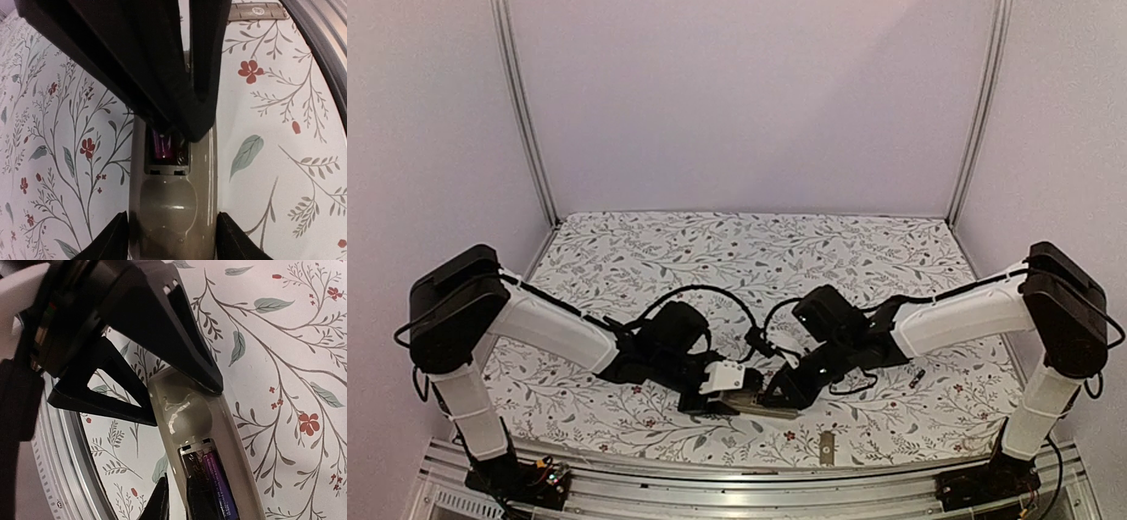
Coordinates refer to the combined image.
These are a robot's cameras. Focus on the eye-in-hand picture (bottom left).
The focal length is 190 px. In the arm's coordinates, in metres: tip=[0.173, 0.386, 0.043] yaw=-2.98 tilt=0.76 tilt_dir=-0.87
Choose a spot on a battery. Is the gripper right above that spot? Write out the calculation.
Battery: at (219, 490)
Going straight down, the gripper lands at: (184, 477)
Gap right in the picture ≈ 0.022 m
Gap up in the picture ≈ -0.006 m
Picture right, in the arm's axes = (cos(yaw), sin(yaw)) = (cos(-2.98), sin(-2.98)) = (-0.987, -0.161)
Picture up, in the arm's axes = (-sin(yaw), cos(yaw)) = (0.161, -0.987)
Move = gap right · picture right + gap up · picture up = 0.022 · (-0.987, -0.161) + (-0.006) · (0.161, -0.987) = (-0.023, 0.002) m
Target = tip + move = (0.173, 0.386) + (-0.023, 0.002) = (0.150, 0.388) m
Length of the move = √((-0.023)² + 0.002²) = 0.023 m
Lined up (within 0.02 m)? 0.023 ≥ 0.02, so no
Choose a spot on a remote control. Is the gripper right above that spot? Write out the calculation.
Remote control: at (187, 417)
Going straight down, the gripper lands at: (184, 477)
Gap right in the picture ≈ 0.003 m
Gap up in the picture ≈ 0.038 m
Picture right, in the arm's axes = (cos(yaw), sin(yaw)) = (cos(-2.98), sin(-2.98)) = (-0.987, -0.161)
Picture up, in the arm's axes = (-sin(yaw), cos(yaw)) = (0.161, -0.987)
Move = gap right · picture right + gap up · picture up = 0.003 · (-0.987, -0.161) + 0.038 · (0.161, -0.987) = (0.003, -0.038) m
Target = tip + move = (0.173, 0.386) + (0.003, -0.038) = (0.176, 0.348) m
Length of the move = √(0.003² + (-0.038)²) = 0.038 m
Lined up (within 0.02 m)? 0.038 ≥ 0.02, so no
